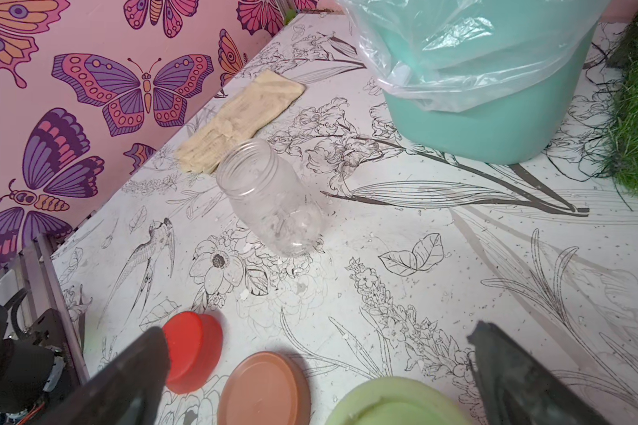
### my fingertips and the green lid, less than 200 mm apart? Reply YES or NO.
YES

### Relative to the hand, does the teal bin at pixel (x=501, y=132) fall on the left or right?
right

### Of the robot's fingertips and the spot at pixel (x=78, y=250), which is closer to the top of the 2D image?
the spot at pixel (x=78, y=250)

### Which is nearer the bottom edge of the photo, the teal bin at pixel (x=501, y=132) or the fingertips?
the fingertips

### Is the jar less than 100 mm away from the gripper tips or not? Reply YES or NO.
NO

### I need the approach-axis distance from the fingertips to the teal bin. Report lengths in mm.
221

